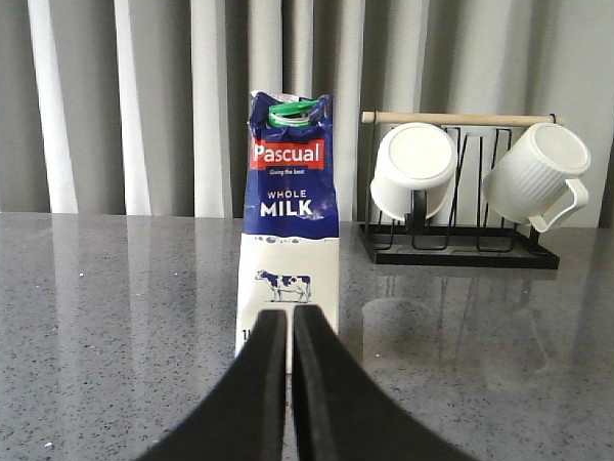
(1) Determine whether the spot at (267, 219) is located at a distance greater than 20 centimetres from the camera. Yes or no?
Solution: yes
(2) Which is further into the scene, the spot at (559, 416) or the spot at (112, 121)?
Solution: the spot at (112, 121)
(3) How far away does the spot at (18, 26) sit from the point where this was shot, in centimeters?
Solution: about 72.0 centimetres
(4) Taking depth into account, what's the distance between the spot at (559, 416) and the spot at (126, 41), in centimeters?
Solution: about 66.9 centimetres
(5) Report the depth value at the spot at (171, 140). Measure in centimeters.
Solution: about 75.9 centimetres
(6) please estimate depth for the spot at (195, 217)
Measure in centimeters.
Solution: about 76.6 centimetres
